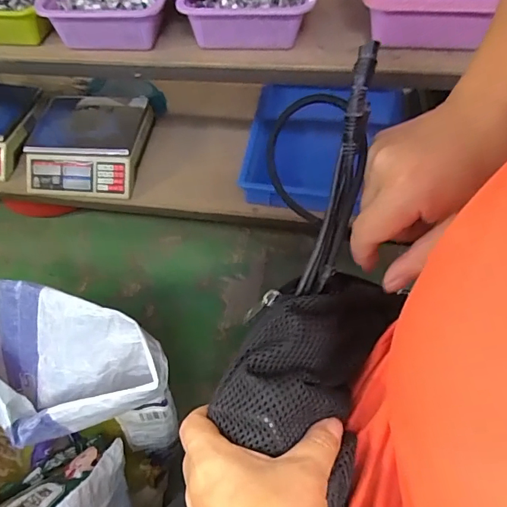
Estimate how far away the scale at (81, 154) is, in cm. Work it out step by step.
Edges: (23, 149), (145, 149)
Real span ≈ 32.4 cm
Apparent span = 145 - 23 = 122 px
Focal length ≈ 440 px
Depth = focal length * real span / apparent span = 440 * 32.4 / 122 = 116.9 cm
